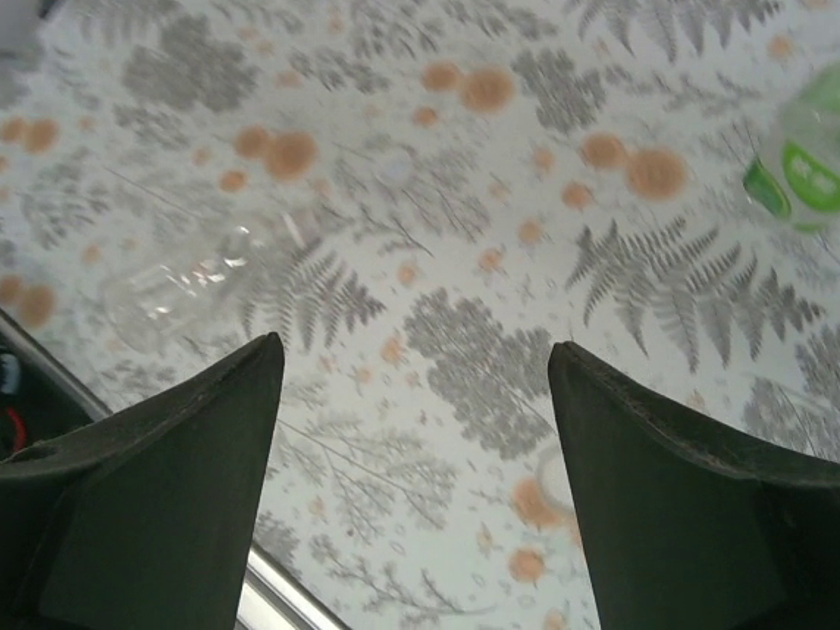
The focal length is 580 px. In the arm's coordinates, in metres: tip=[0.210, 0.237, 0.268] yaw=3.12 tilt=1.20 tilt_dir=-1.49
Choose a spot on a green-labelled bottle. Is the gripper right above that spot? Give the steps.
Green-labelled bottle: at (815, 162)
Spot straight below the gripper: (517, 423)
Offset right in the picture ≈ 0.168 m
Offset up in the picture ≈ 0.121 m
Picture right, in the arm's axes = (cos(yaw), sin(yaw)) = (cos(3.12), sin(3.12)) = (-1.000, 0.022)
Picture up, in the arm's axes = (-sin(yaw), cos(yaw)) = (-0.022, -1.000)
Move = offset right × picture right + offset up × picture up = 0.168 × (-1.000, 0.022) + 0.121 × (-0.022, -1.000) = (-0.171, -0.117) m
New position = tip + move = (0.210, 0.237) + (-0.171, -0.117) = (0.039, 0.120) m
Length of the move = √((-0.171)² + (-0.117)²) = 0.207 m
Lined up (within 0.02 m)? 0.207 ≥ 0.02, so no
